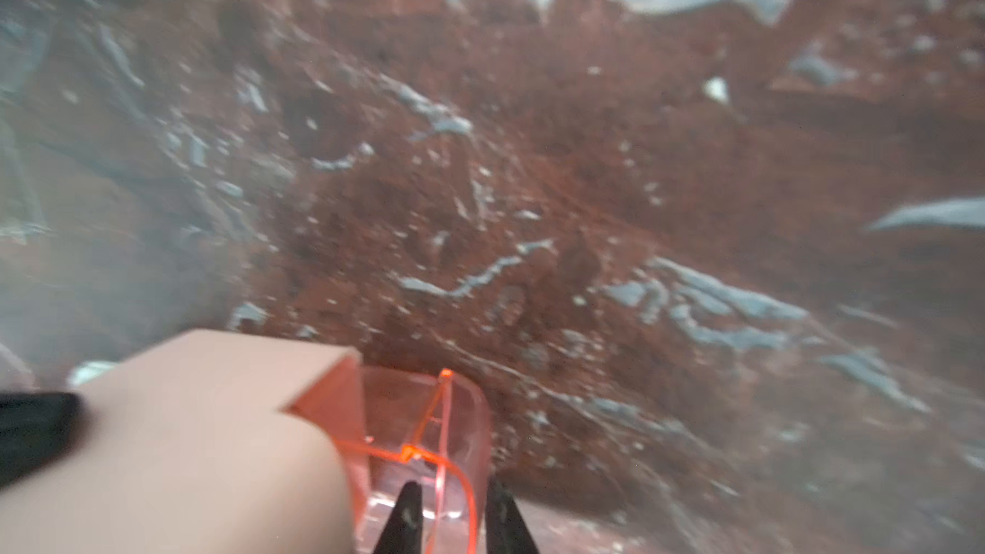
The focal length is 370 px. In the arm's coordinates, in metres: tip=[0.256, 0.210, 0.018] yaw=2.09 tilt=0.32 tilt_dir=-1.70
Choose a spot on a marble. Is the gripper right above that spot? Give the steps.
Marble: pixel (432, 166)
Where the gripper would land: (460, 477)
Error right in the image ≈ -0.006 m
Error up in the image ≈ 0.077 m
Image right, in the arm's axes = (cos(yaw), sin(yaw)) = (cos(2.09), sin(2.09)) = (-0.496, 0.868)
Image up, in the arm's axes = (-sin(yaw), cos(yaw)) = (-0.868, -0.496)
Move = error right · image right + error up · image up = -0.006 · (-0.496, 0.868) + 0.077 · (-0.868, -0.496) = (-0.064, -0.043) m
Goal = tip + move = (0.256, 0.210) + (-0.064, -0.043) = (0.192, 0.167) m
Length of the move = √((-0.064)² + (-0.043)²) = 0.077 m
Lined up (within 0.02 m)? 0.077 ≥ 0.02, so no
